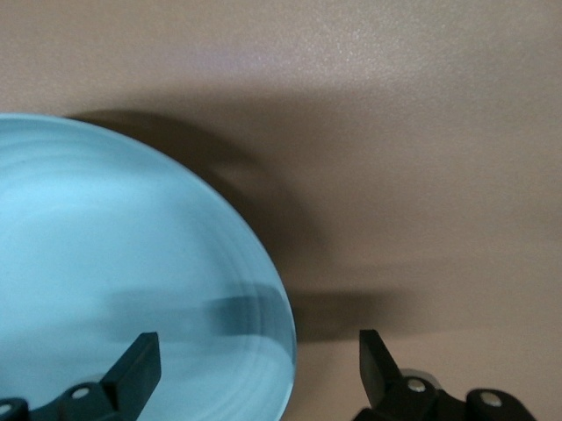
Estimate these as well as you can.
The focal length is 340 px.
Depth reading at the surface at (198,171)? Tell me briefly.
Answer:
The surface at (198,171) sits 0.147 m from the camera.
Please tell me the depth of the surface at (0,152) as seen from the camera. Answer in a sentence.
Answer:
From the look of it, the surface at (0,152) is 0.139 m from the camera.
what is distance between the surface at (198,171) and the surface at (211,398)
Answer in a sentence.
Answer:
In the real scene, the surface at (198,171) and the surface at (211,398) are separated by 0.122 m, point to point.
In three-dimensional space, how far apart are the surface at (427,355) and the surface at (299,293)? Answer in a sentence.
Answer:
The surface at (299,293) lies at a distance from the surface at (427,355) of about 0.074 m.
Determine whether the surface at (283,199) is located at a distance greater than 0.1 m from the camera.
Answer:
Yes.
Depth reading at the surface at (427,355)? Answer in a sentence.
Answer:
The range from the camera to the surface at (427,355) is 0.171 m.
